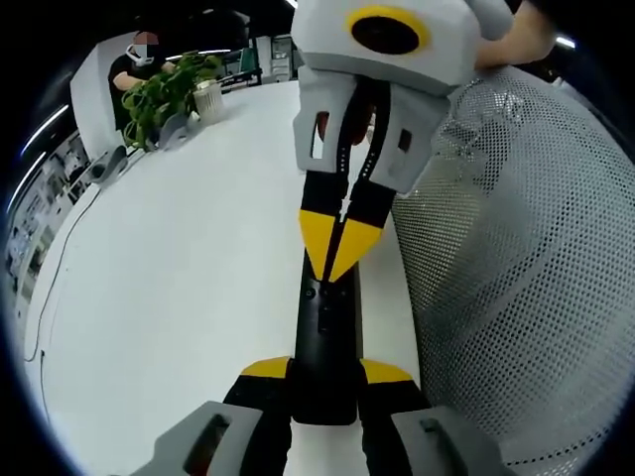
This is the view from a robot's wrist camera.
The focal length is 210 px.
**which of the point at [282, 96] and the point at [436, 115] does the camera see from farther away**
point at [282, 96]

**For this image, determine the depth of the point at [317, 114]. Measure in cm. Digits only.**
9.9

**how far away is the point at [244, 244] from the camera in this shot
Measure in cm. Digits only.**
20.0

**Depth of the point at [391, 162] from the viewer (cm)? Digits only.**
10.7

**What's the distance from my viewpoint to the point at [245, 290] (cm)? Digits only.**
17.2

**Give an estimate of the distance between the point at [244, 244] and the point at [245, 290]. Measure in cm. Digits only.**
5.1

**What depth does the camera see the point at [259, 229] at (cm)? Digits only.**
21.1

